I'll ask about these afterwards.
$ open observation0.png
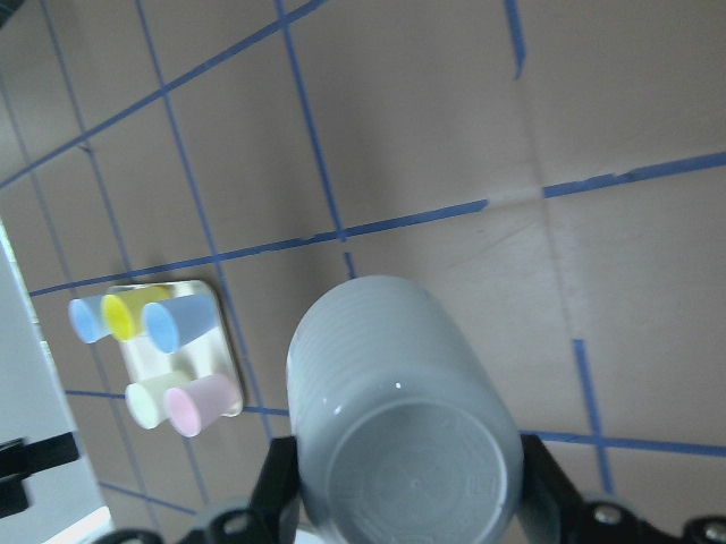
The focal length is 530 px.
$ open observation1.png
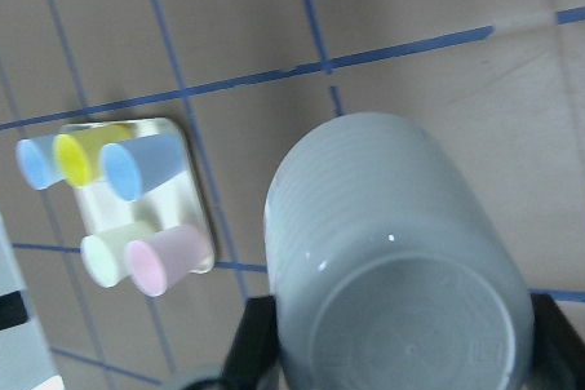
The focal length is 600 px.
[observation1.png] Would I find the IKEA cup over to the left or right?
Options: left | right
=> left
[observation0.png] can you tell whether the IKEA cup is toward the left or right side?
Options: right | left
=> left
